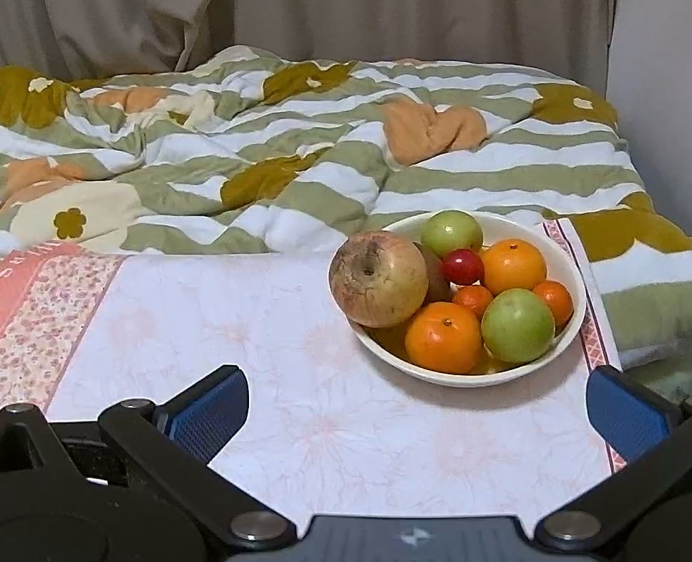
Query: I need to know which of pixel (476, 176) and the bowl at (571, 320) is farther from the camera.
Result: pixel (476, 176)
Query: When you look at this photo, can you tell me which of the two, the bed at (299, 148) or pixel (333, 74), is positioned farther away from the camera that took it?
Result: pixel (333, 74)
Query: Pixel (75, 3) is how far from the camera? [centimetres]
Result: roughly 127.7 centimeters
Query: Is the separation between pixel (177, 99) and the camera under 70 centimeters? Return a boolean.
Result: false
